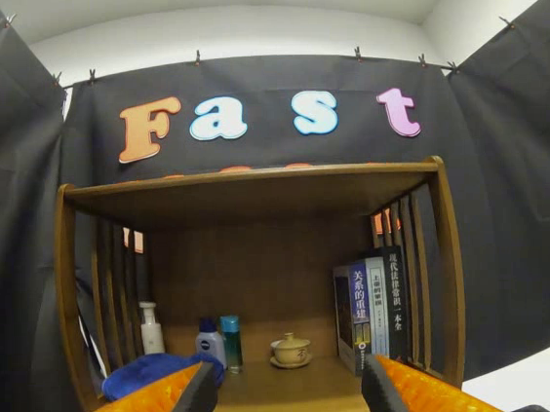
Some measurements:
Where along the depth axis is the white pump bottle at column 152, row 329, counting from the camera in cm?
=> about 60 cm
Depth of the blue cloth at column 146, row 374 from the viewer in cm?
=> about 44 cm
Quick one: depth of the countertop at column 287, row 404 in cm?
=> about 42 cm
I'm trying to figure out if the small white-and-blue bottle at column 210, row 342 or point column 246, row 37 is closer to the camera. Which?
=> the small white-and-blue bottle at column 210, row 342
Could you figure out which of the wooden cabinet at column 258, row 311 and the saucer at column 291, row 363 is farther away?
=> the wooden cabinet
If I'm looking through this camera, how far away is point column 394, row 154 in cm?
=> about 127 cm
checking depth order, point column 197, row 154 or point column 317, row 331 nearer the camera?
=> point column 317, row 331
